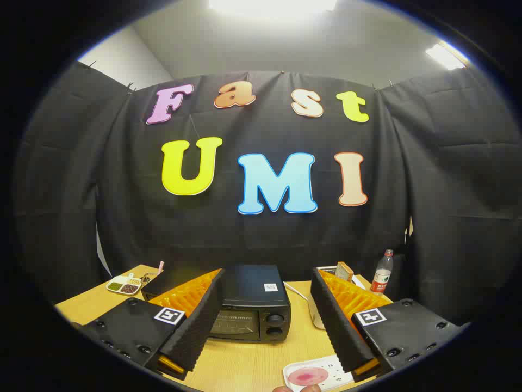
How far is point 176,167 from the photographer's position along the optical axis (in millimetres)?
738

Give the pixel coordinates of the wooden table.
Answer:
(258, 365)

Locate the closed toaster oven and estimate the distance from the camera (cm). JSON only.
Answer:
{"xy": [254, 305], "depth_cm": 27.2}

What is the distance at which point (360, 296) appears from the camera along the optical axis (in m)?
0.078

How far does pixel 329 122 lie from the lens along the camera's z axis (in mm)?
799

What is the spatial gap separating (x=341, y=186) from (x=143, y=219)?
0.979 metres

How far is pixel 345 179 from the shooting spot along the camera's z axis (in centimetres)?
76.6

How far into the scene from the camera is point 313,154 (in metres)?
0.777

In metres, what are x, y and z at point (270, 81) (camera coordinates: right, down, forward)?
(0.038, -0.758, 0.805)

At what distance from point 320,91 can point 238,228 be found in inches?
38.70

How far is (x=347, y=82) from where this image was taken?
2.720ft

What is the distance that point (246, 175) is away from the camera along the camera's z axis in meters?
0.751

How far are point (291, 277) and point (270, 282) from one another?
0.420 m

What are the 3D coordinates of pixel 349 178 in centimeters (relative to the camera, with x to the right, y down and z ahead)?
(42.7, -9.7, 76.7)

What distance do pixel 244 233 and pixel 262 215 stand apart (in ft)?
0.379

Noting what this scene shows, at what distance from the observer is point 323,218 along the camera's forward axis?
75.3cm

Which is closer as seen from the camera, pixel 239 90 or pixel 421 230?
pixel 421 230

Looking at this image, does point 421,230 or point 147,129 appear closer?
point 421,230
